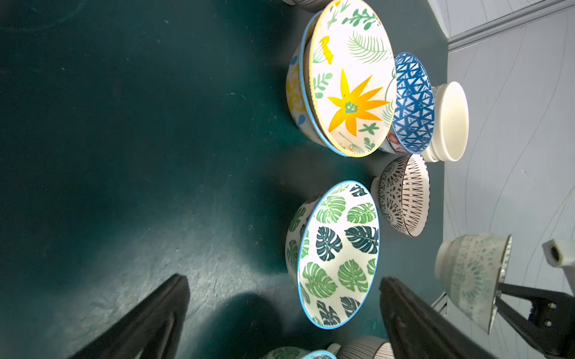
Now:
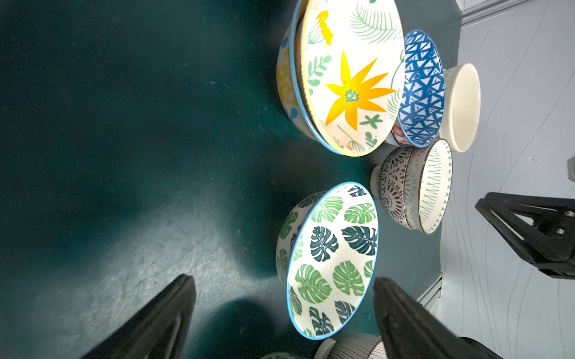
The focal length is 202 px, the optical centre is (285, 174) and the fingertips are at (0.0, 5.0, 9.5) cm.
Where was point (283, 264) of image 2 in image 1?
[293, 253]
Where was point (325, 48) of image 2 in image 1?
[326, 67]
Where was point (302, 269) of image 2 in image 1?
[308, 267]
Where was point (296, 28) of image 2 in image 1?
[304, 47]
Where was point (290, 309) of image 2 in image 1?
[301, 297]
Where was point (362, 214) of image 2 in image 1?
[364, 214]
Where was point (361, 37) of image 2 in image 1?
[357, 58]
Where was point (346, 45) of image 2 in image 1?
[345, 64]
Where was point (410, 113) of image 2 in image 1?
[404, 125]
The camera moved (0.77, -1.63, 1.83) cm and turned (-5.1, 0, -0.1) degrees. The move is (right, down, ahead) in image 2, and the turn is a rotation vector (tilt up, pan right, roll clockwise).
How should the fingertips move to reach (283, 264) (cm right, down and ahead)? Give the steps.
In image 1: (293, 253)
Lens distortion: small
Corrected for the turn = (293, 253) rotated by (5.1, 0, 0.1) degrees = (293, 233)
Disparity in y = 233 - 264 = -31 px
Pixels from centre = 233 - 174 = 59 px
Depth = (focal length * move down - pixels from centre * move ahead) / disparity = (202 * (-1.63) - 59 * 1.83) / (-31) = (-329.26 - 107.97) / (-31) = -437.23 / (-31) = 14.1 cm
Right of the camera ~ -0.2 cm
Down from the camera ~ 5.9 cm
Offset = (right, down, depth) - fingertips = (-0.2, 5.9, 14.1) - (0.0, 5.0, 9.5) = (-0.2, 0.9, 4.6) cm
Between the fingers? no
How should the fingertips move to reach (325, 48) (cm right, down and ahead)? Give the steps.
In image 1: (326, 67)
Lens distortion: small
Corrected for the turn = (326, 67) rotated by (5.1, 0, 0.1) degrees = (328, 43)
Disparity in y = 43 - 48 = -5 px, too small to triangulate
Estimated depth ~ 17.2 cm
Right of the camera ~ 3.4 cm
Down from the camera ~ -10.1 cm
Offset = (right, down, depth) - fingertips = (3.4, -10.1, 17.2) - (0.0, 5.0, 9.5) = (3.4, -15.1, 7.7) cm
Between the fingers? no
